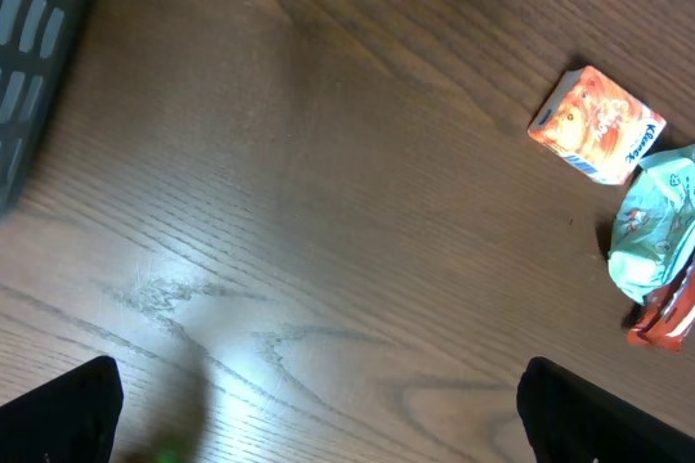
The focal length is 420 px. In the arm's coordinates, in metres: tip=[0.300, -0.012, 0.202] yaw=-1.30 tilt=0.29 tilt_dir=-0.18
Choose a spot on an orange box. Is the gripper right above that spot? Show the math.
Orange box: pixel (596, 126)
Going straight down, the gripper lands at: (277, 221)
Error right in the image ≈ 0.216 m
Error up in the image ≈ 0.070 m
Image right, in the arm's axes = (cos(yaw), sin(yaw)) = (cos(-1.30), sin(-1.30)) = (0.267, -0.964)
Image up, in the arm's axes = (-sin(yaw), cos(yaw)) = (0.964, 0.267)
Move = error right * image right + error up * image up = 0.216 * (0.267, -0.964) + 0.070 * (0.964, 0.267) = (0.125, -0.190) m
Target = tip + move = (0.300, -0.012) + (0.125, -0.190) = (0.425, -0.202) m
Distance to move = sqrt(0.125^2 + (-0.190)^2) = 0.227 m
Lined up (within 0.02 m)? 0.227 >= 0.02, so no
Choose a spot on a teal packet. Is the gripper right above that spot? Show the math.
Teal packet: pixel (659, 223)
Going straight down, the gripper lands at: (277, 221)
Error right in the image ≈ 0.278 m
Error up in the image ≈ 0.003 m
Image right, in the arm's axes = (cos(yaw), sin(yaw)) = (cos(-1.30), sin(-1.30)) = (0.267, -0.964)
Image up, in the arm's axes = (-sin(yaw), cos(yaw)) = (0.964, 0.267)
Move = error right * image right + error up * image up = 0.278 * (0.267, -0.964) + 0.003 * (0.964, 0.267) = (0.077, -0.267) m
Target = tip + move = (0.300, -0.012) + (0.077, -0.267) = (0.377, -0.279) m
Distance to move = sqrt(0.077^2 + (-0.267)^2) = 0.278 m
Lined up (within 0.02 m)? 0.278 >= 0.02, so no
